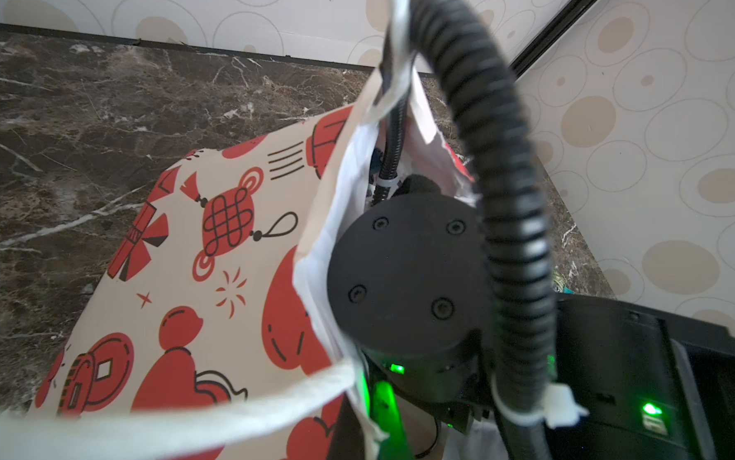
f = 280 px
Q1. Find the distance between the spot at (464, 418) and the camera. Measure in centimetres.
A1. 12.9 centimetres.

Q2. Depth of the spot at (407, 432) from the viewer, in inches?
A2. 7.4 inches.

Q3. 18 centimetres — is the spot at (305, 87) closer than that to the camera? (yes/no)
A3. No.

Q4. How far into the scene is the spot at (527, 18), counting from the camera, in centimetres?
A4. 60.6 centimetres.

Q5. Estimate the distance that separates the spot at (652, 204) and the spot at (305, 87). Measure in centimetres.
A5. 72.0 centimetres.

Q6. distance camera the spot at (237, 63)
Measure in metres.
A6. 0.391 metres.

